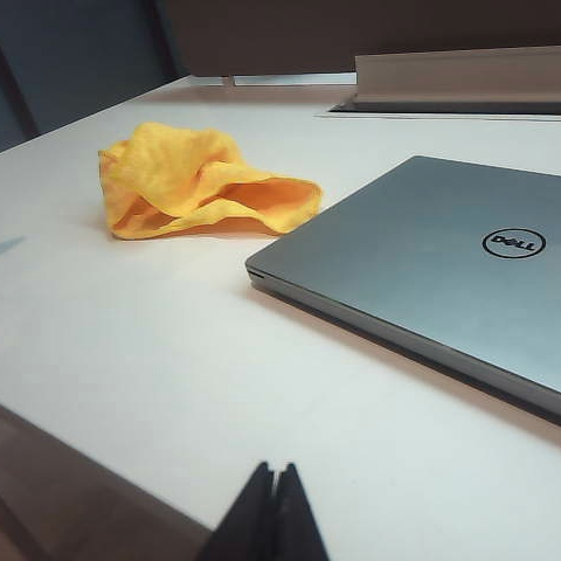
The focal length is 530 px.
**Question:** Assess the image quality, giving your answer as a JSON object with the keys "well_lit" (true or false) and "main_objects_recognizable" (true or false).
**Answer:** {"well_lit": true, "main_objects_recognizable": true}

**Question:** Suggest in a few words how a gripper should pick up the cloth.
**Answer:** Pinch a raised fold from above.

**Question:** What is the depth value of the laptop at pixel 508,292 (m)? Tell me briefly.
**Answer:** The depth is 0.319 metres.

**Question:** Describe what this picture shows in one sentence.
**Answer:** A closed grey Dell laptop and a crumpled yellow cloth lie on a white tabletop, with the dark tips of a gripper visible at the bottom edge.

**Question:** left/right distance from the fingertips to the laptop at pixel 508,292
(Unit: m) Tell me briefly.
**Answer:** Roughly 0.113 metres to the right for the laptop at pixel 508,292.

